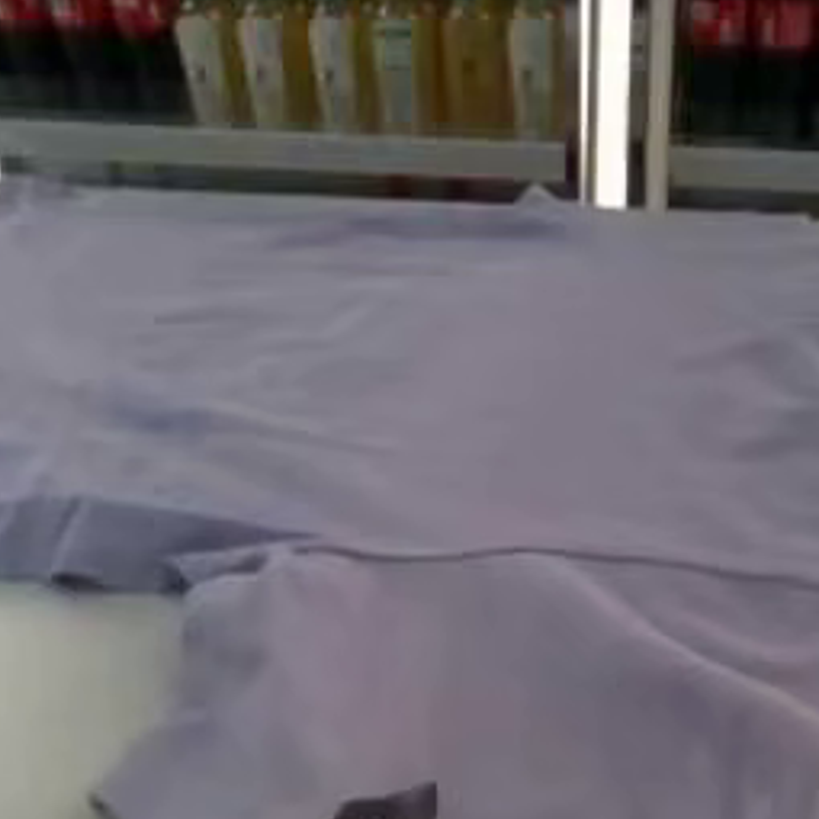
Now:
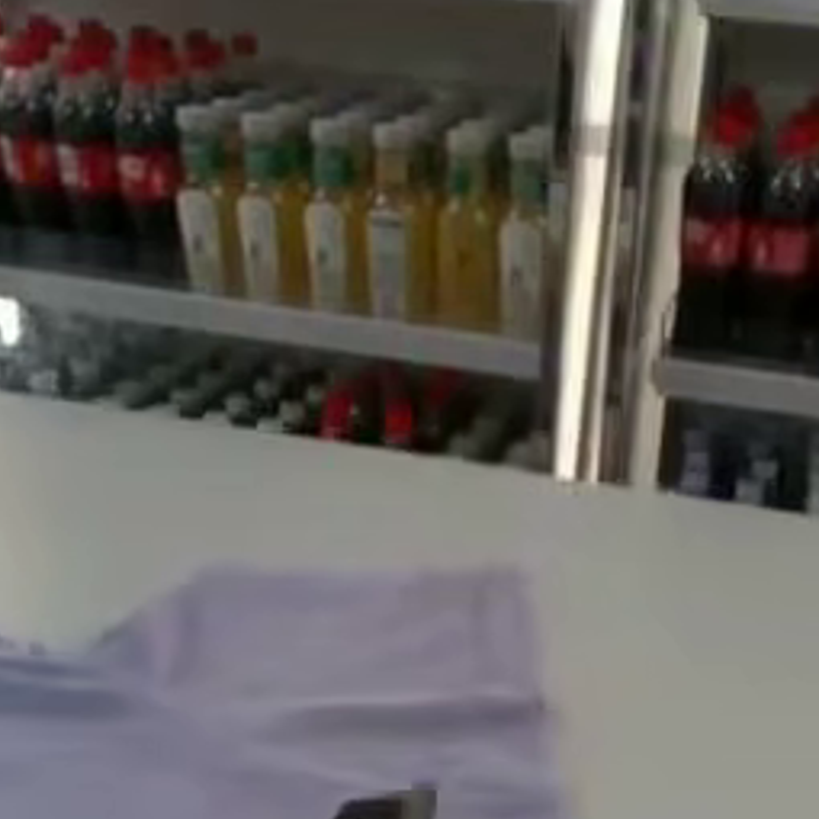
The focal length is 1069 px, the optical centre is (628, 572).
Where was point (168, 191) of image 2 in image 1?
[164, 19]
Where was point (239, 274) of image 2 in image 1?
[245, 102]
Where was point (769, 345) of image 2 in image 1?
[779, 124]
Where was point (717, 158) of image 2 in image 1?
out of view
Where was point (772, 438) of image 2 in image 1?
hidden
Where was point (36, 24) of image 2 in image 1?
out of view
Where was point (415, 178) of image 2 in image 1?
out of view
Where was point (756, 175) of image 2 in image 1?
out of view
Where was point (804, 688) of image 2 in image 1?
out of view
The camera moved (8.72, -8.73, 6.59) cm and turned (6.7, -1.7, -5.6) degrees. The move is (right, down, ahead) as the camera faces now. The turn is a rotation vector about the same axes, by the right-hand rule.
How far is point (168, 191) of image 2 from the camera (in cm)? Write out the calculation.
In image 1: (164, 19)
Lens distortion: small
Corrected for the turn = (164, 19) rotated by (-6.7, 1.7, 5.6) degrees = (271, 137)
Disparity in x = 271 - 168 = 103 px
Pixels from centre = 271 - 628 = -357 px
Depth = (focal length × move right - pixels from centre × move ahead) / disparity = (1069 × 8.72 - (-357) × 6.59) / 103 = (9321.68 - (-2352.63)) / 103 = 11674.31 / 103 = 113.3 cm
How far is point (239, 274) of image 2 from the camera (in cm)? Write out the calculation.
In image 1: (245, 102)
Lens distortion: small
Corrected for the turn = (245, 102) rotated by (-6.7, 1.7, 5.6) degrees = (335, 217)
Disparity in x = 335 - 239 = 96 px
Pixels from centre = 335 - 628 = -293 px
Depth = (focal length × move right - pixels from centre × move ahead) / disparity = (1069 × 8.72 - (-293) × 6.59) / 96 = (9321.68 - (-1930.87)) / 96 = 11252.55 / 96 = 117.2 cm
